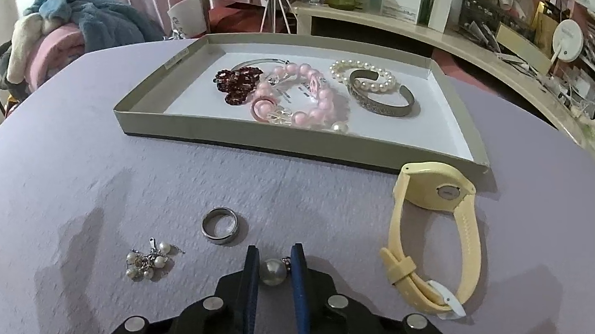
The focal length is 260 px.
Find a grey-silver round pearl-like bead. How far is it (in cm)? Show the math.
Position in the image: (272, 271)
Edges: (273, 258), (273, 286)
Span in the image = 286 - 258 = 28 px
Real span ≈ 1.4 cm
Depth = focal length · real span / span in the image = 260 · 1.4 / 28 = 13.0 cm
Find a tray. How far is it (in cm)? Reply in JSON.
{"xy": [179, 103], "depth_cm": 22.7}
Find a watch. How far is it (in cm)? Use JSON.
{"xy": [434, 186], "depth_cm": 12.2}
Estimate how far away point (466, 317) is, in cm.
9.8
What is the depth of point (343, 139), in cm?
14.9
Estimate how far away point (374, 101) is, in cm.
20.0
